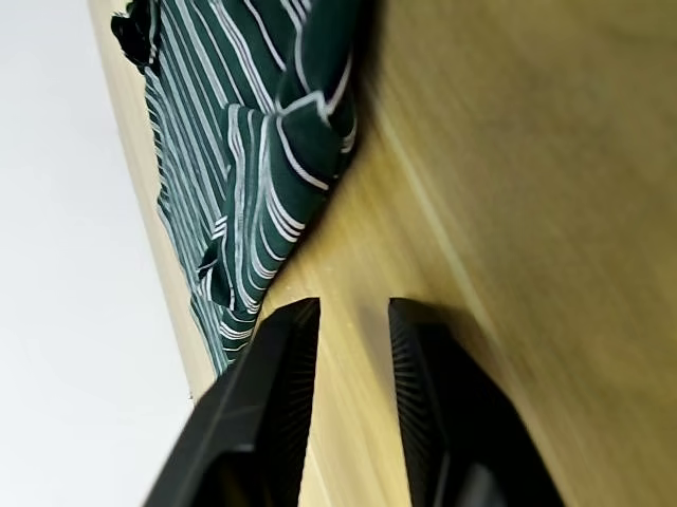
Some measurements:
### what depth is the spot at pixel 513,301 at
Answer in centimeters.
~7.5 cm

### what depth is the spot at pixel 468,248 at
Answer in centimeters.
~8.2 cm

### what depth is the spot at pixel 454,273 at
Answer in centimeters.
~8.6 cm

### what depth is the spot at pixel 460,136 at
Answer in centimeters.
~7.9 cm

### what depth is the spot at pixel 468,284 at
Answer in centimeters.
~8.4 cm

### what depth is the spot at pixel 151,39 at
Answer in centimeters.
~28.2 cm

